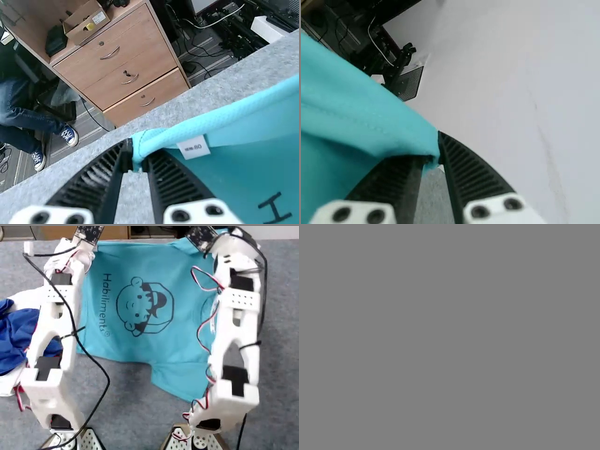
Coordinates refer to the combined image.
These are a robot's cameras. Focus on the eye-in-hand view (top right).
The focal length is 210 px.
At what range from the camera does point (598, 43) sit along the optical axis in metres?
0.516

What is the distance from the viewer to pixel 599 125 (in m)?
0.401

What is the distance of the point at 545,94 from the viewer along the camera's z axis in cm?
51.4

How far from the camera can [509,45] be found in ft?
2.291

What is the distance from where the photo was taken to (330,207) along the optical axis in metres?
0.073

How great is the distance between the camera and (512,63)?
0.641 meters

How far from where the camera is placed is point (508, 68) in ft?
2.094

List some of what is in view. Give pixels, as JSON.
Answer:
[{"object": "turquoise shirt", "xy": [347, 140]}]

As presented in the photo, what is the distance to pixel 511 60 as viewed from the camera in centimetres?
65.4
